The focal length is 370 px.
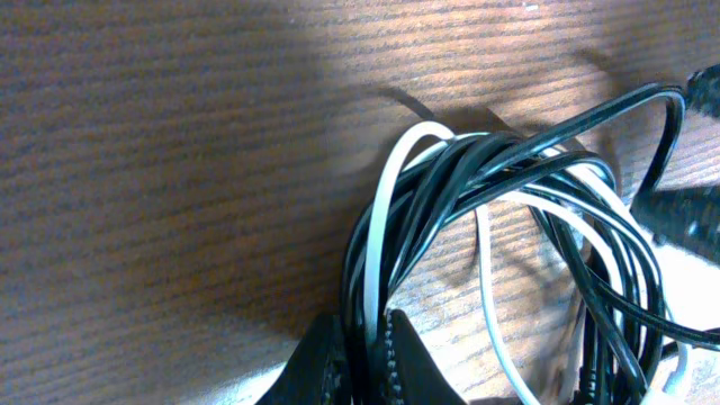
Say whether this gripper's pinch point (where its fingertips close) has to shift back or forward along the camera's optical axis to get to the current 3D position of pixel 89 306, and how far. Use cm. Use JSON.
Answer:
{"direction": "back", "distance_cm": 1.9}

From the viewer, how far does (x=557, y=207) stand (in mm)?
110

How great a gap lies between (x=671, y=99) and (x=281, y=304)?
5.88 inches

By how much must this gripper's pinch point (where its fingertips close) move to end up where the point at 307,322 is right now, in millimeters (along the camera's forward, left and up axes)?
(0, 14, 2)

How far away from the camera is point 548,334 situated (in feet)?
0.431

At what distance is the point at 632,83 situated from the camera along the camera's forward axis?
0.129 m

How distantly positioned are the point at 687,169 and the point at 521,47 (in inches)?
3.96

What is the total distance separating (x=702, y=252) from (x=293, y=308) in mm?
118

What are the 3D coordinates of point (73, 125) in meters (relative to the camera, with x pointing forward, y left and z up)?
(0.071, 0.057, 0.015)

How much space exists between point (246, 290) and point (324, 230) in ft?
0.078

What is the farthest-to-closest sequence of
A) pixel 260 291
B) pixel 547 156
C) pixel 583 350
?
pixel 583 350, pixel 547 156, pixel 260 291

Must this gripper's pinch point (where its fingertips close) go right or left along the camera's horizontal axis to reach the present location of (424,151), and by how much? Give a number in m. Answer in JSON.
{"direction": "right", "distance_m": 0.018}

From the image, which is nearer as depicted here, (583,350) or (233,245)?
(233,245)

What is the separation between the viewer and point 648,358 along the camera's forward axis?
12.4cm

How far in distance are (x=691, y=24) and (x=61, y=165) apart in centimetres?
20.2

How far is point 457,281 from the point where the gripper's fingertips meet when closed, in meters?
0.036

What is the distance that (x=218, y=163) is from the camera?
8.2 cm

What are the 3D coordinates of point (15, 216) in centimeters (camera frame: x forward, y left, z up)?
(7.0, 6.7, -0.3)

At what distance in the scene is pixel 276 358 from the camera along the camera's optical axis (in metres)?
0.094

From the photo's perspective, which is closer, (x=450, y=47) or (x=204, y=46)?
(x=204, y=46)

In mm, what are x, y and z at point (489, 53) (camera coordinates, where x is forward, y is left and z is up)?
(104, -36, 43)

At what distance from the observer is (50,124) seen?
0.229 feet

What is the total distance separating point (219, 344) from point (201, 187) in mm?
38

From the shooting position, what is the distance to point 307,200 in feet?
0.298

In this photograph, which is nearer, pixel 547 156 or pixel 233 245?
pixel 233 245

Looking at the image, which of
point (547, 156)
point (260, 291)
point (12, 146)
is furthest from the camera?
point (547, 156)

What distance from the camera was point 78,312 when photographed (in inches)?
3.00
